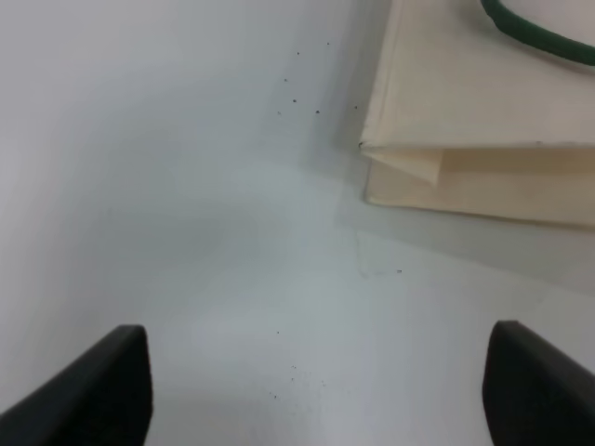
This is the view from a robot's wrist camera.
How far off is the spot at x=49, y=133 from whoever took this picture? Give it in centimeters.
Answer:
48.9 cm
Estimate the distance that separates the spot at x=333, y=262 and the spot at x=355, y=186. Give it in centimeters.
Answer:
7.0 cm
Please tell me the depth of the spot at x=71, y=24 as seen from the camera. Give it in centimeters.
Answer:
56.4 cm
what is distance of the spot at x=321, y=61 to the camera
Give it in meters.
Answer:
0.522 m
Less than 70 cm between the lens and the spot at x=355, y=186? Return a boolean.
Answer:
true
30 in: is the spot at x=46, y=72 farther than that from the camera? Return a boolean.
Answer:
false
